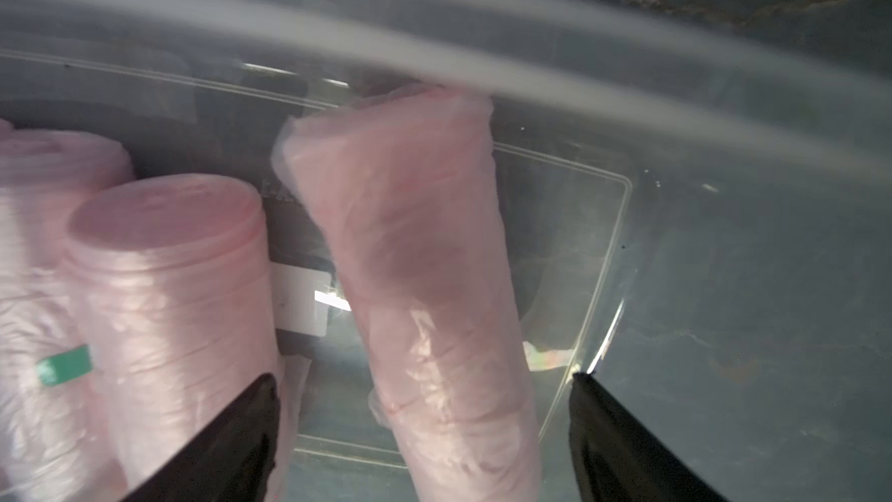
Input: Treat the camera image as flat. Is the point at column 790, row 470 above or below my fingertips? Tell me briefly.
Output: In the camera image, the point at column 790, row 470 is below the fingertips.
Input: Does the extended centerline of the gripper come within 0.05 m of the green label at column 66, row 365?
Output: No.
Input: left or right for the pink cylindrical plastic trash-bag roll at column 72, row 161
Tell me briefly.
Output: Left.
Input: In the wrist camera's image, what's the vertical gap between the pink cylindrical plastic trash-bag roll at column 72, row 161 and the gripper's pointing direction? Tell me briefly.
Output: 0.055 m up in the tool frame.
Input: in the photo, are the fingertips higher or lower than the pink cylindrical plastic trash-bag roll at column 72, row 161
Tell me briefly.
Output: The fingertips are lower in the photo.
